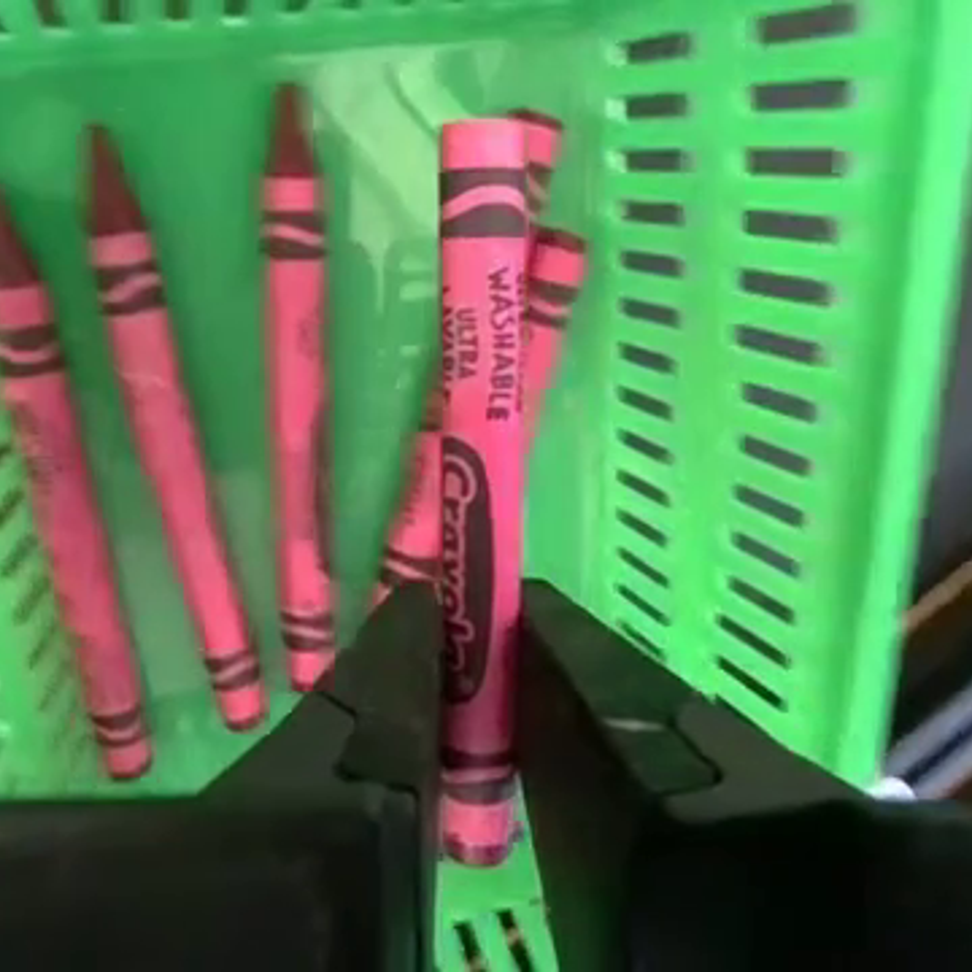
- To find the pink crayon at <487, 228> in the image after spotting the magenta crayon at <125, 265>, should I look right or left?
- Right
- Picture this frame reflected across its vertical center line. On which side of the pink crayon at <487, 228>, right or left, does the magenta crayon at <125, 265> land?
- Right
